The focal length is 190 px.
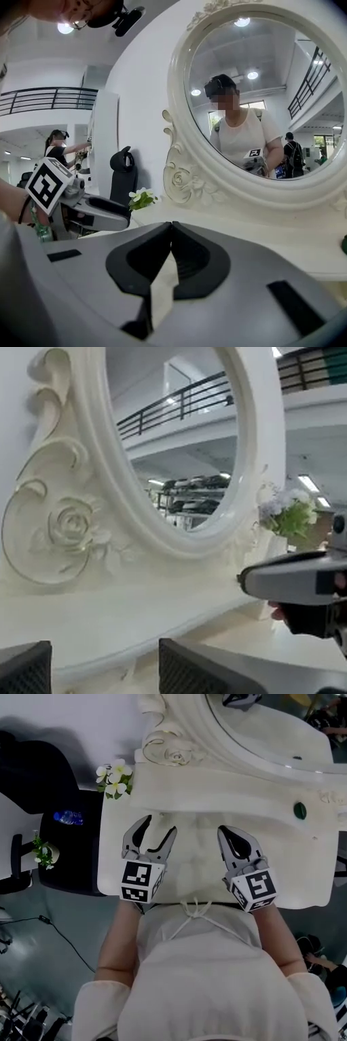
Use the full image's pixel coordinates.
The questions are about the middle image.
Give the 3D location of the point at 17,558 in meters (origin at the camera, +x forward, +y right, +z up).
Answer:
(0.168, -0.177, -0.042)

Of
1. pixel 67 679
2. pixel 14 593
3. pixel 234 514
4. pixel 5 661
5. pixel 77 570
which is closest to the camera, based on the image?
pixel 5 661

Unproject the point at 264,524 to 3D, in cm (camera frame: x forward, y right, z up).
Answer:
(63.5, 29.4, -0.8)

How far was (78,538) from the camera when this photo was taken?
0.212m

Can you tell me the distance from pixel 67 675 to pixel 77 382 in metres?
0.317

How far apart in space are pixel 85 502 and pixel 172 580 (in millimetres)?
230

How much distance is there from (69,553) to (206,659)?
0.206 meters

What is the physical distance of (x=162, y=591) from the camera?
31.7cm

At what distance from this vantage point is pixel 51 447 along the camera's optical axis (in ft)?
0.630

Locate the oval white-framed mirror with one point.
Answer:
(188, 410)

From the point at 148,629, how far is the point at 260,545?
1.702 ft

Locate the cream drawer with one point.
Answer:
(103,692)

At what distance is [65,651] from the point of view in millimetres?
118

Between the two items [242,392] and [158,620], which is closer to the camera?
[158,620]

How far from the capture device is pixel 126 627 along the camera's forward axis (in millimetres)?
183

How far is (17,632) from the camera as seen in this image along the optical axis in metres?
0.117

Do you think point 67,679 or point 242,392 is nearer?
point 67,679

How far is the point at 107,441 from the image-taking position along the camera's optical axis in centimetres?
23.5

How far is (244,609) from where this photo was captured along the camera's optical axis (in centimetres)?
47.9
